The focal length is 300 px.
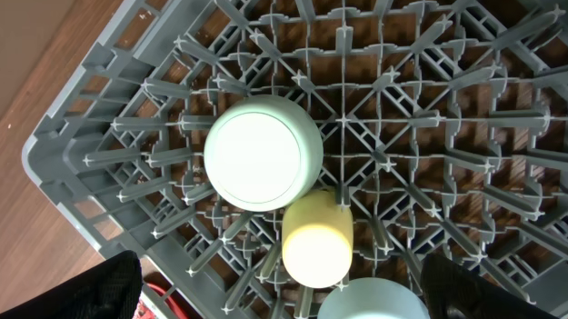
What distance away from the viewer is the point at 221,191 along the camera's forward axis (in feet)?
0.892

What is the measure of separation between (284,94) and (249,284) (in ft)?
0.776

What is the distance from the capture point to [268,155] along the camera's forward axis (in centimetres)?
25.9

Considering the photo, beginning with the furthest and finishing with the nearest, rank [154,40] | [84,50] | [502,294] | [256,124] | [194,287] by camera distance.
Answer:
[84,50] > [194,287] > [154,40] > [256,124] > [502,294]

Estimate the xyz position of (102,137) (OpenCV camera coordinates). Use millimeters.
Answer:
(-239, -29, 382)

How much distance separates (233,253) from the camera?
1.203 ft

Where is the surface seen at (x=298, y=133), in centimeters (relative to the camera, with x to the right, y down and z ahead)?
(1.2, -2.3, 25.6)

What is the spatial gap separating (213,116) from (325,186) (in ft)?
0.502

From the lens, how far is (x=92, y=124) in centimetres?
35.4

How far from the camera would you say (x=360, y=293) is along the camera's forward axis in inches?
11.53

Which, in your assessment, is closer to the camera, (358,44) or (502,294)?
(502,294)

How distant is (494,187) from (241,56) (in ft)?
0.977

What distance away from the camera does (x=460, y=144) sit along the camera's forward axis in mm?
322

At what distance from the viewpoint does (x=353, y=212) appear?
33.9 cm

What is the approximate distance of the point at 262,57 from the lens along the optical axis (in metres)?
0.333

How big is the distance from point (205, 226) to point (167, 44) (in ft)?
0.742

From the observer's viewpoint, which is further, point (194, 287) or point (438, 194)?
point (194, 287)

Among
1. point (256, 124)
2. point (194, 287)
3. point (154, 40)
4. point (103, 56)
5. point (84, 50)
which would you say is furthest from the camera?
point (84, 50)

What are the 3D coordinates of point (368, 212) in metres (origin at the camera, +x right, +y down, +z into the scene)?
(0.095, 0.059, 0.333)

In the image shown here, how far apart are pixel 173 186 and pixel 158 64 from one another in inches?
6.01

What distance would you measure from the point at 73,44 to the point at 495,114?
20.60 inches

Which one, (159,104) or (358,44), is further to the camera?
(159,104)

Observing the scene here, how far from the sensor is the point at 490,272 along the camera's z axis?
12.29 inches
